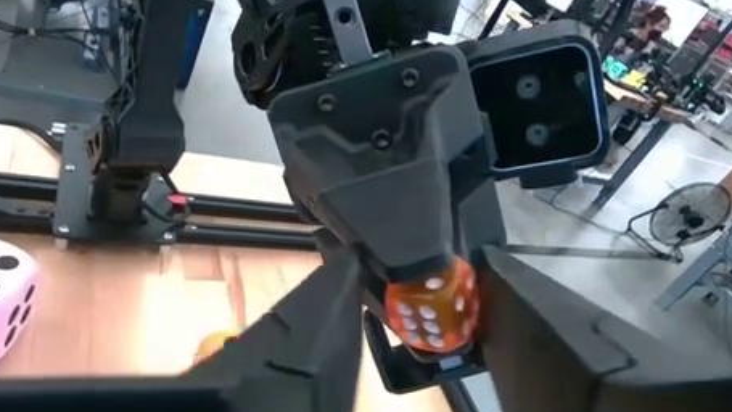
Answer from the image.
Depth reading at point (x=687, y=369)? Tell me briefly. 0.06 metres from the camera.
Depth reading at point (x=525, y=340)? Tell me briefly. 0.08 metres from the camera.
Depth reading at point (x=647, y=74)? Tell me briefly. 3.45 metres from the camera.
